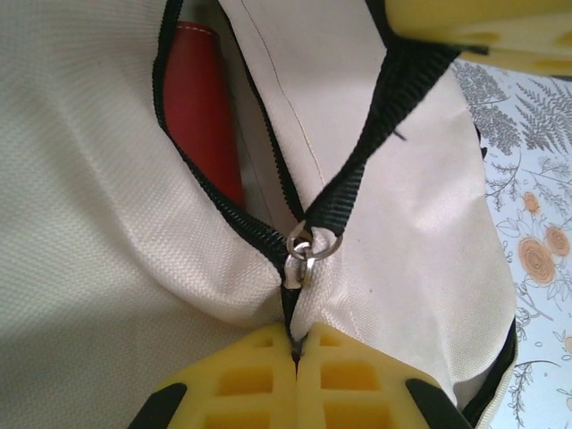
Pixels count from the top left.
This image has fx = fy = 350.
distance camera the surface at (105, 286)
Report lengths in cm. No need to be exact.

9 cm

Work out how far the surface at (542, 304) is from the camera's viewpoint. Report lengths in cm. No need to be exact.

26 cm

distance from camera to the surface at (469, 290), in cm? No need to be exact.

18 cm

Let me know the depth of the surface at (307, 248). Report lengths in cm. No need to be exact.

8 cm

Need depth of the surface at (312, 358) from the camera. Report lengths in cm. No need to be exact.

7 cm

